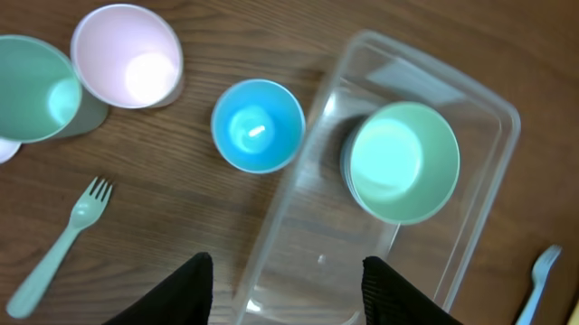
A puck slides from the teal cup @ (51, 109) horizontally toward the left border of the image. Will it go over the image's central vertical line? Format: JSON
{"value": "no"}

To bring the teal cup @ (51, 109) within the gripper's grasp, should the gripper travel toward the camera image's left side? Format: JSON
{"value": "yes"}

